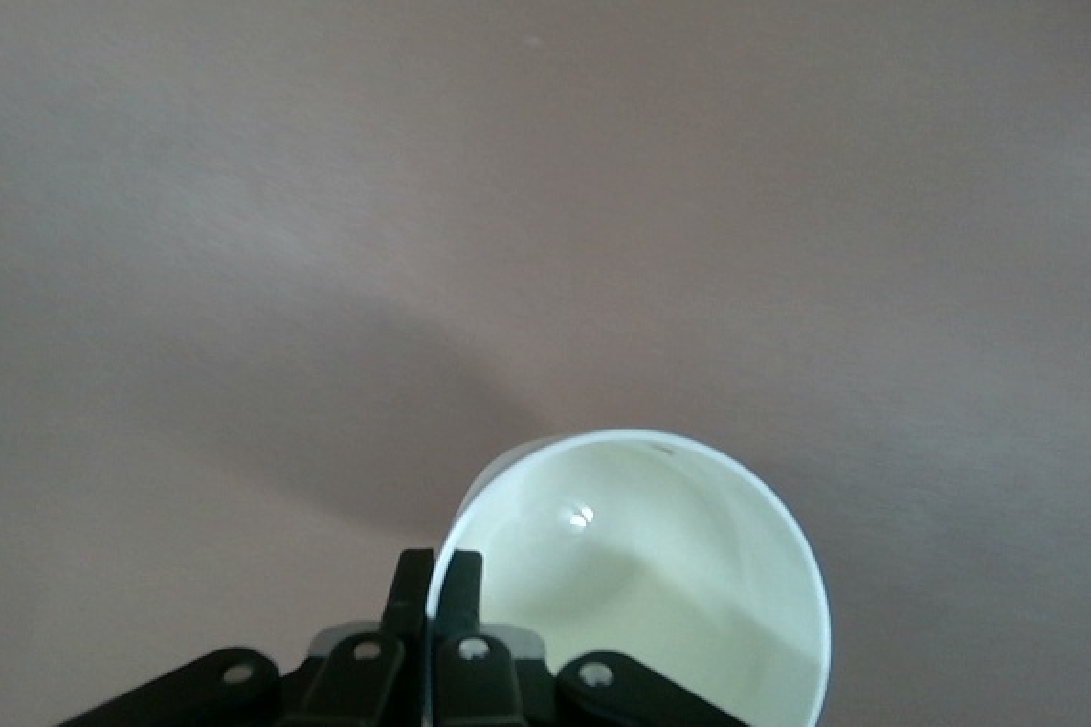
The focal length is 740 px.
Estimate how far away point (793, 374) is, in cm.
25.5
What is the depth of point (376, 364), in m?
0.265
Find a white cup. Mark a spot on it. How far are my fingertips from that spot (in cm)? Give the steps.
Where the fingertips would meet: at (438, 619), depth: about 16.4 cm
White cup: at (634, 542), depth: about 20.1 cm
Forward = object depth - fingertip depth = 20.1 - 16.4 = 3.7 cm
Right of the fingertips: about 5.1 cm
Down from the fingertips: about -0.7 cm
Total distance = sqrt(forward^2 + right^2 + down^2) = sqrt(3.7^2 + 5.1^2 + (-0.7)^2) = 6.3 cm
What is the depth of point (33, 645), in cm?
27.7
